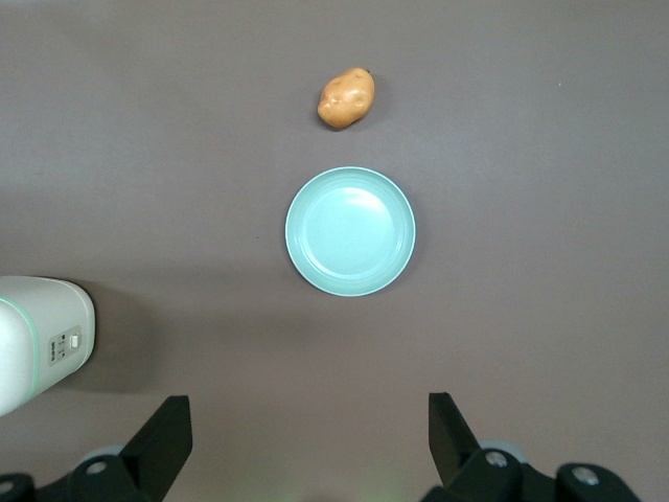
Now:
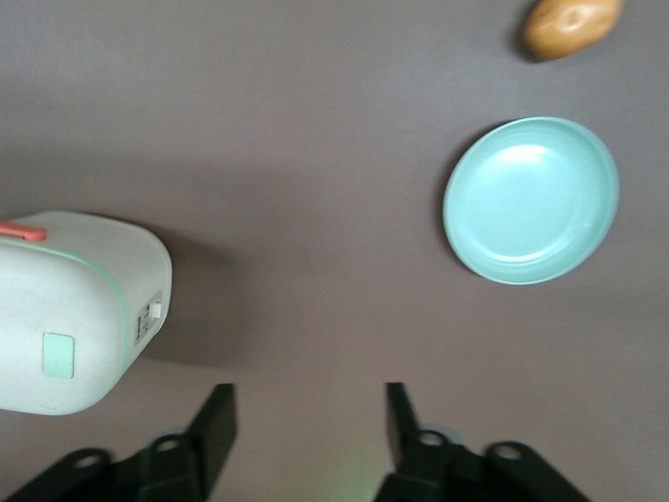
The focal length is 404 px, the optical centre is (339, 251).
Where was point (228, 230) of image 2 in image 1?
[134, 278]
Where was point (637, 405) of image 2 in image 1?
[494, 395]
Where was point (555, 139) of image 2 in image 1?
[361, 181]
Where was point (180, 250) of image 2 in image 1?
[100, 297]
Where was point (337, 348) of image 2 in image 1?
[228, 367]
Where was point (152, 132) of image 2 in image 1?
[75, 211]
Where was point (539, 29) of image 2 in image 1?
[321, 109]
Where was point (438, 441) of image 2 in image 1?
on the gripper
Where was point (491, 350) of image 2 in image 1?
[355, 356]
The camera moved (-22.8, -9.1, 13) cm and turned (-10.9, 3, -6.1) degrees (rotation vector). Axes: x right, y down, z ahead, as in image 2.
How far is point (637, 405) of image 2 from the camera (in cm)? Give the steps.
Same point in image 1: (494, 395)
Lens distortion: small
Without the rotation = (494, 395) rotated by (10.9, -3, 6.1) degrees = (452, 325)
Disparity in x = 452 - 637 = -185 px
Pixels from centre = 452 - 339 = 113 px
Depth = (focal length * move right - pixels from centre * move ahead) / disparity = (404 * (-22.8) - 113 * 13) / (-185) = (-9211.2 - 1469) / (-185) = -10680.2 / (-185) = 57.7 cm
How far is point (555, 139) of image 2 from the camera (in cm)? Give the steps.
Same point in image 1: (361, 181)
Lens distortion: small
Without the rotation = (361, 181) rotated by (10.9, -3, 6.1) degrees = (352, 100)
Disparity in x = 352 - 555 = -203 px
Pixels from centre = 352 - 339 = 13 px
Depth = (focal length * move right - pixels from centre * move ahead) / disparity = (404 * (-22.8) - 13 * 13) / (-203) = (-9211.2 - 169) / (-203) = -9380.2 / (-203) = 46.2 cm
